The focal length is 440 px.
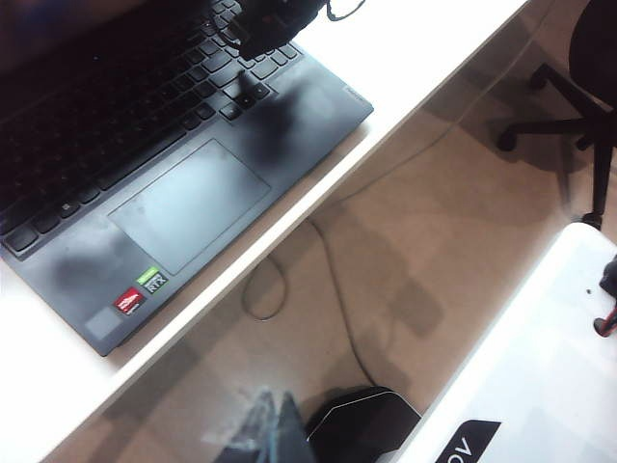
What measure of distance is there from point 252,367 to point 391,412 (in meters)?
0.343

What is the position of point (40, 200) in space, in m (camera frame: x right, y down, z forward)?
(-0.223, -0.026, 0.356)

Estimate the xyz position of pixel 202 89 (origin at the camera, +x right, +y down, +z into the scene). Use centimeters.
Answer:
(-11.4, -14.3, 43.8)

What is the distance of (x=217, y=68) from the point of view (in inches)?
17.89

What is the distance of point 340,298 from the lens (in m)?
1.183

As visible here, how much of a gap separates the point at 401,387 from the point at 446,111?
0.973 meters

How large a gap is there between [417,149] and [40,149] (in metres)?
1.250

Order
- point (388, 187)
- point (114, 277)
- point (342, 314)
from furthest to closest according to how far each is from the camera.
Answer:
point (388, 187)
point (342, 314)
point (114, 277)

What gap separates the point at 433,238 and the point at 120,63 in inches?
42.01

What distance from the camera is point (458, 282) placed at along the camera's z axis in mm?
1284

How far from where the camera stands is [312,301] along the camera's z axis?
116.2 centimetres

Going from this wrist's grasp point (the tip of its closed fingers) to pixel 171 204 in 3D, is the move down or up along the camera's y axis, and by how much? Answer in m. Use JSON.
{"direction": "up", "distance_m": 0.063}

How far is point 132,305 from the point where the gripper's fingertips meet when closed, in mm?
277

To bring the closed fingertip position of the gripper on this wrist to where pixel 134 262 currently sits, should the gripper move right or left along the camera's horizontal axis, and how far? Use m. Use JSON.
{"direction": "left", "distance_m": 0.137}

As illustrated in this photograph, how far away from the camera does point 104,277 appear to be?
34.2cm

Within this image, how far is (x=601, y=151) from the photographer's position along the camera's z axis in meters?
1.440

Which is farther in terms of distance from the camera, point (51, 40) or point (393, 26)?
point (393, 26)

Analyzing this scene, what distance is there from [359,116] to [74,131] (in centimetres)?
27.4

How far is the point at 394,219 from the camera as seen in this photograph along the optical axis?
1.327 meters

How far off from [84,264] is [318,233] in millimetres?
926

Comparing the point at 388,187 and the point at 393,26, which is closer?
the point at 393,26

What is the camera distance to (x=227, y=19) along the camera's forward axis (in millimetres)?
487

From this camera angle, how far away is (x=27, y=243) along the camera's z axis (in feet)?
1.114

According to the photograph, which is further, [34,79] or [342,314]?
[342,314]

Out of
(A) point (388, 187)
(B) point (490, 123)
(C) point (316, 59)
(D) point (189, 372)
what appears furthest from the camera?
(B) point (490, 123)

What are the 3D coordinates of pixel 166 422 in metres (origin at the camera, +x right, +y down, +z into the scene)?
(-0.334, 0.421, 0.978)

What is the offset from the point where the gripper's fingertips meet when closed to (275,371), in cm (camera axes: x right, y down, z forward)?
(-9.2, 30.1, 97.4)
